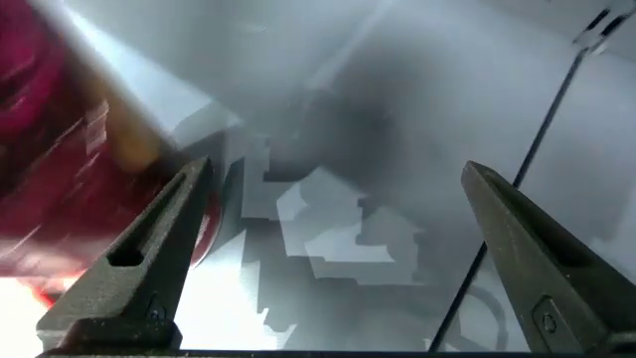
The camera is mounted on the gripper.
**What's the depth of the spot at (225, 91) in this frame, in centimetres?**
21.3

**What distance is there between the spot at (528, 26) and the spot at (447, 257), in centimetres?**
16.6

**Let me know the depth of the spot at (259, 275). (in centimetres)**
17.2

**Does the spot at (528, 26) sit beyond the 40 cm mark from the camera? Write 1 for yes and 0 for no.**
0

